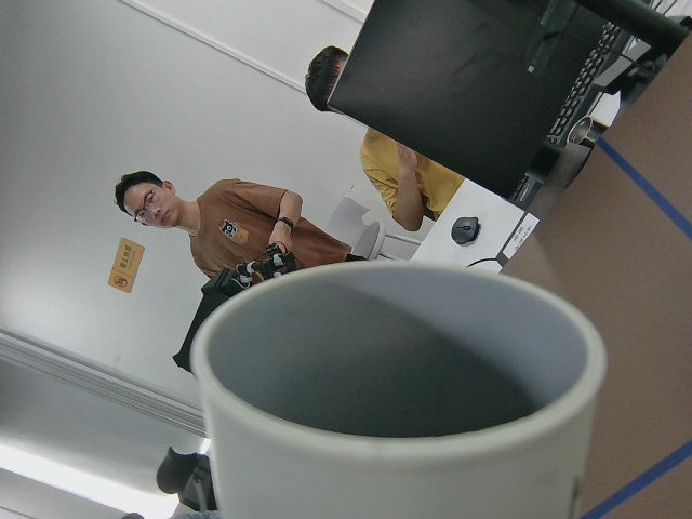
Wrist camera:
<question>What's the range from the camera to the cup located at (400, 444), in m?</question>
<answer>0.074 m</answer>
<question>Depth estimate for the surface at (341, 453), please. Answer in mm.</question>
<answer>74 mm</answer>
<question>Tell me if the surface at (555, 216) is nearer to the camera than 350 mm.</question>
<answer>no</answer>
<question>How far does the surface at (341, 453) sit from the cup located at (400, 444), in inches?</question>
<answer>0.3 in</answer>
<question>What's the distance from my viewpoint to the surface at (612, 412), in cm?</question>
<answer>45.7 cm</answer>
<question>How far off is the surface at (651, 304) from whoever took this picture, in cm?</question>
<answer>46.8 cm</answer>
